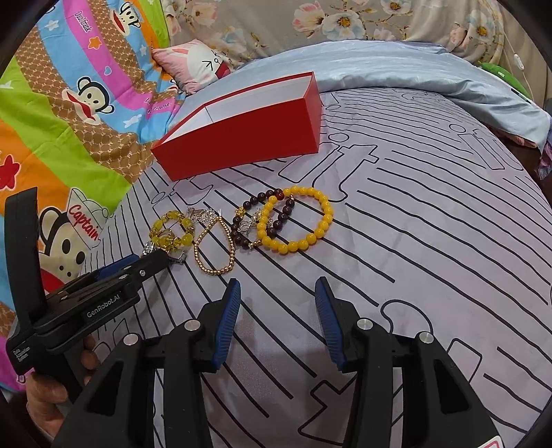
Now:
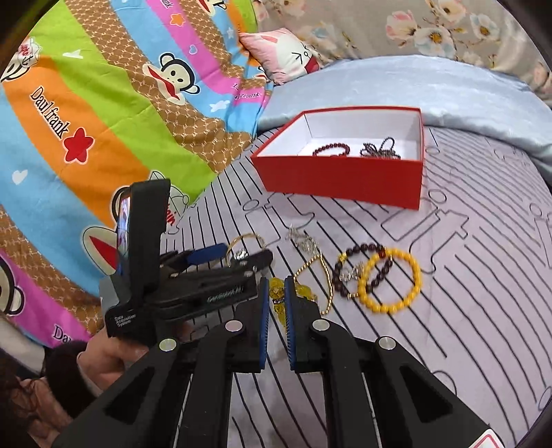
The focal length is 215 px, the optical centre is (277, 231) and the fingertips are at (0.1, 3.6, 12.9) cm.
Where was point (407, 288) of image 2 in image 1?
[316, 220]
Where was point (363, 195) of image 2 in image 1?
[258, 155]
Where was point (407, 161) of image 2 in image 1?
[287, 102]
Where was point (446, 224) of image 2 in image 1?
[352, 155]
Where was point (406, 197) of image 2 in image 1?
[302, 143]
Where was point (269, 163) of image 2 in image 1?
[166, 149]
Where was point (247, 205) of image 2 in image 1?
[155, 199]
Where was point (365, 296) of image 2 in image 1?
[267, 239]
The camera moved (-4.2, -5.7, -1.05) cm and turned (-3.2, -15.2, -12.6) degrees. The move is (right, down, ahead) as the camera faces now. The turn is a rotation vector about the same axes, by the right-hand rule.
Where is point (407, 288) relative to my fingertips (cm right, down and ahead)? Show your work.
Match in image 1: (316, 220)
Lens distortion: too large to triangulate
Depth ≈ 16.3 cm
Right of the camera ≈ 11.8 cm
Down from the camera ≈ 5.1 cm
From the fingertips = (right, down, depth) − fingertips = (11.8, 5.1, 16.3) − (0.1, 3.6, 12.9) = (11.7, 1.5, 3.4) cm
Between the fingers? no
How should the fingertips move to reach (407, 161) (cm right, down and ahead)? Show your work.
Match in image 1: (287, 102)
Lens distortion: too large to triangulate
Depth ≈ 17.2 cm
Right of the camera ≈ 12.6 cm
Down from the camera ≈ -6.8 cm
From the fingertips = (right, down, depth) − fingertips = (12.6, -6.8, 17.2) − (0.1, 3.6, 12.9) = (12.5, -10.4, 4.3) cm
Between the fingers? no
